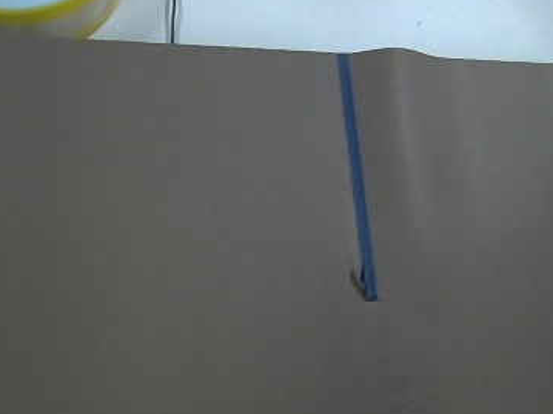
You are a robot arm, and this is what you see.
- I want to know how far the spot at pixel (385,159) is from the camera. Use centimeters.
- 60.2 centimeters.
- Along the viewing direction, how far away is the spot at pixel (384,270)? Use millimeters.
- 563 millimeters.
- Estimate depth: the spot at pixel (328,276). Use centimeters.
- 55.0 centimeters.
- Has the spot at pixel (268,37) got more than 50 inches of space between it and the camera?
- No.
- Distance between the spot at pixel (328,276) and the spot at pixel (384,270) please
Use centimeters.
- 4.5 centimeters.
